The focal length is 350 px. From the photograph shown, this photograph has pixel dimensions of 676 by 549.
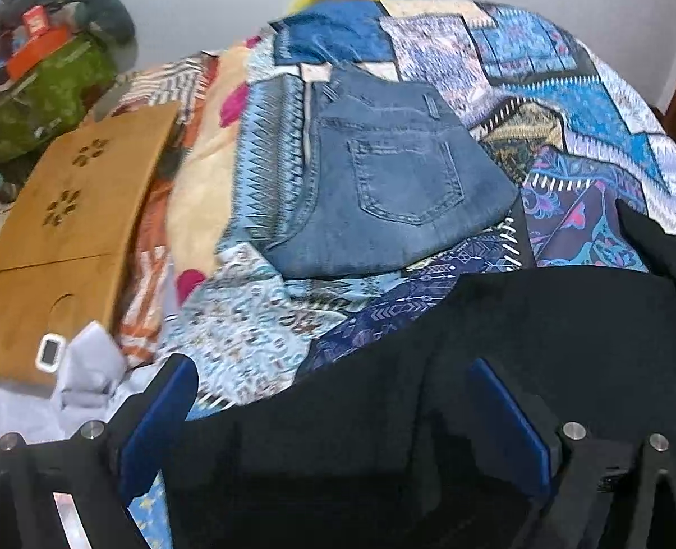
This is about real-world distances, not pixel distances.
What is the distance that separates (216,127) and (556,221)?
0.446 metres

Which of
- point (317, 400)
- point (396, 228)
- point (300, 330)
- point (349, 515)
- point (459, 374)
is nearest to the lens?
point (349, 515)

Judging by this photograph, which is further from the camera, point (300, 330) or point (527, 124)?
point (527, 124)

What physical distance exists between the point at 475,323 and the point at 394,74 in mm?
450

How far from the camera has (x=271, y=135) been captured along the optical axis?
1.342 feet

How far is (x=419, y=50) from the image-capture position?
48.6 cm

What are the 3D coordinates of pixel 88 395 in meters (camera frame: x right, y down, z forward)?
(-0.238, 0.119, 0.253)

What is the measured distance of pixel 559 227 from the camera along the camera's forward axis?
0.782 feet

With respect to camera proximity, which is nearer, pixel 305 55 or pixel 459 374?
pixel 459 374

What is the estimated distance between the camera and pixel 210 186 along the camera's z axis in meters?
0.360

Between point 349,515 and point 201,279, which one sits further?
point 201,279

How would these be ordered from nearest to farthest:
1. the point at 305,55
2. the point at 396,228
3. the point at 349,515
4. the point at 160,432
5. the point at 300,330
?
the point at 160,432 < the point at 349,515 < the point at 300,330 < the point at 396,228 < the point at 305,55

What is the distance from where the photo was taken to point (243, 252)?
273mm

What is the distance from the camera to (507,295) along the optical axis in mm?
191

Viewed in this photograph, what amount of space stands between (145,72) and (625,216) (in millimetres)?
1010

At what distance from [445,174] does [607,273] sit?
0.706 ft

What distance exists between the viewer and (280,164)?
0.398 m

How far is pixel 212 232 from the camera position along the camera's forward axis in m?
0.315

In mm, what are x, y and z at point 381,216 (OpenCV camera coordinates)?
(43, -57, 337)

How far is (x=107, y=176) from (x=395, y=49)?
506mm

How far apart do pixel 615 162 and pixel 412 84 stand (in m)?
0.304

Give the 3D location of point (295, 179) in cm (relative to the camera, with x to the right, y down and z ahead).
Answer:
(-4.9, -11.0, 38.8)

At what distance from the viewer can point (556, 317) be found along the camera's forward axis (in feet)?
0.554
